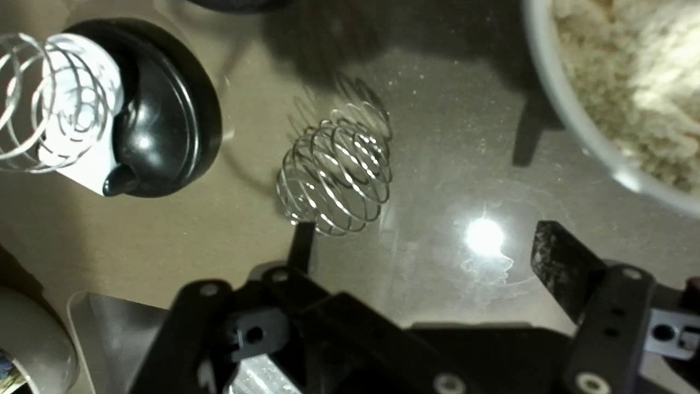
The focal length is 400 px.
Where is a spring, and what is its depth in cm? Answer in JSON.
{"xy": [334, 178], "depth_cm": 21.9}
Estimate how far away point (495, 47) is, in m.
0.174
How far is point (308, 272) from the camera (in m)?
0.128
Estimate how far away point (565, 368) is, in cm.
7.3
